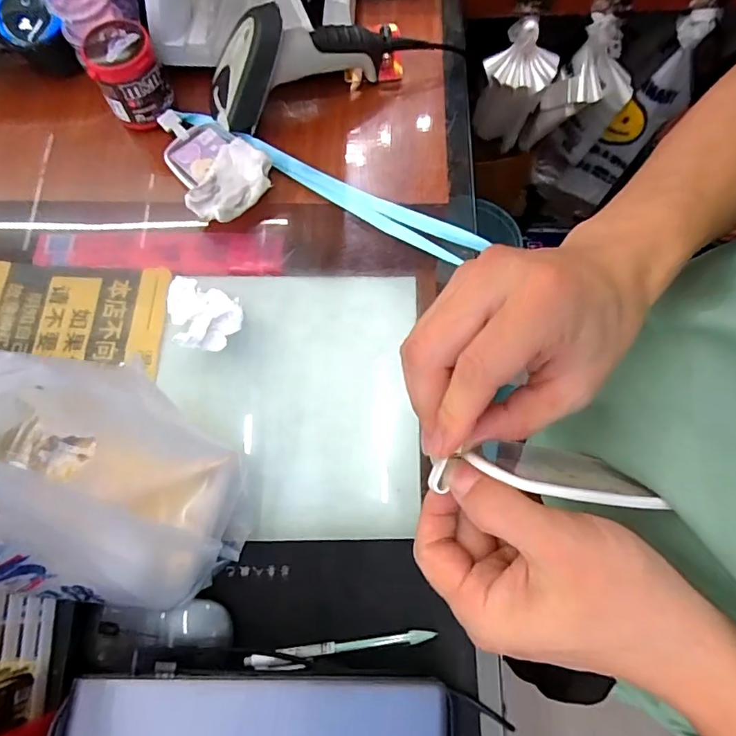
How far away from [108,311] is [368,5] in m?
0.468

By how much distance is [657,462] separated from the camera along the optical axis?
25.7cm

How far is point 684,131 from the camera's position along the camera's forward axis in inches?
11.67

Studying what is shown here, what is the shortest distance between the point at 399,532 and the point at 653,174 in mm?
317

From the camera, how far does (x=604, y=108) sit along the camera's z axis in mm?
1009

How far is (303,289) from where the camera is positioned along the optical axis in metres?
0.528

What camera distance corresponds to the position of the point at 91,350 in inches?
19.65

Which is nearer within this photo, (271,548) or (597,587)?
(597,587)

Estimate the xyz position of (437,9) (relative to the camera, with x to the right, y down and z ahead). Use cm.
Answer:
(8.5, -44.3, 64.6)

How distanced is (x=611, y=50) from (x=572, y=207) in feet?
1.893

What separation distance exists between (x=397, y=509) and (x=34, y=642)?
28.2 cm

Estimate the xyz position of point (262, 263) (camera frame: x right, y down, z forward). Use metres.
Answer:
(-0.114, -0.113, 0.558)

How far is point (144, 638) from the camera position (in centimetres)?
36.4

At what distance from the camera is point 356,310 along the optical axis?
52.0 cm

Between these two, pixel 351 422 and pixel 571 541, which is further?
pixel 351 422

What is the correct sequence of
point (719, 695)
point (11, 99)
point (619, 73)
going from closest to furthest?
point (719, 695)
point (11, 99)
point (619, 73)

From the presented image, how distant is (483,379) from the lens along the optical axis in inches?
8.35

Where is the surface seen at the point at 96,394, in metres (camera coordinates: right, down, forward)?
(-0.133, 0.013, 0.251)

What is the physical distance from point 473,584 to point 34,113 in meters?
0.675

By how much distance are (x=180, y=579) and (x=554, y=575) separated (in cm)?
25.4

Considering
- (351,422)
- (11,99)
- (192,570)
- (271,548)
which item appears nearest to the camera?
(192,570)

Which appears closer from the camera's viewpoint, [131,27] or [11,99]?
[131,27]

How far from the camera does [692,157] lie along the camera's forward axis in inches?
10.93
